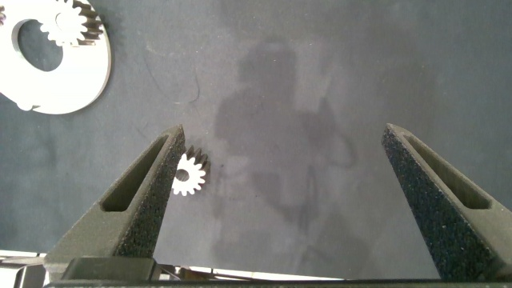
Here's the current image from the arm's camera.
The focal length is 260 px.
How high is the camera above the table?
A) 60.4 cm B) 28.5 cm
B
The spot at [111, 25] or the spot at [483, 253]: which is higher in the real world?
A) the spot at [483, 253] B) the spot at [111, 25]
A
